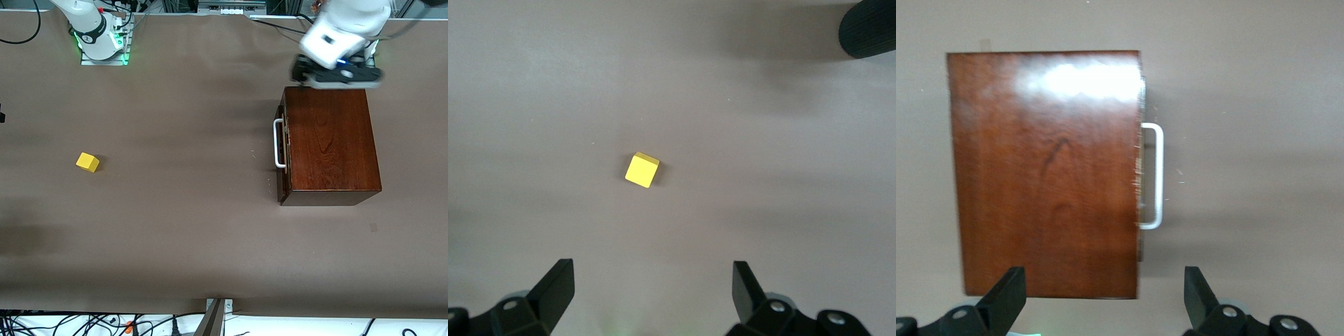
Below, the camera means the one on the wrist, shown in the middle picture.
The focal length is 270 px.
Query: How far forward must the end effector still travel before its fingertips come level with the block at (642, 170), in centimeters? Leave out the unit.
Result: 35.6
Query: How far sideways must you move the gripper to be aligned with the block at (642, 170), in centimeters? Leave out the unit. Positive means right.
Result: -4.6
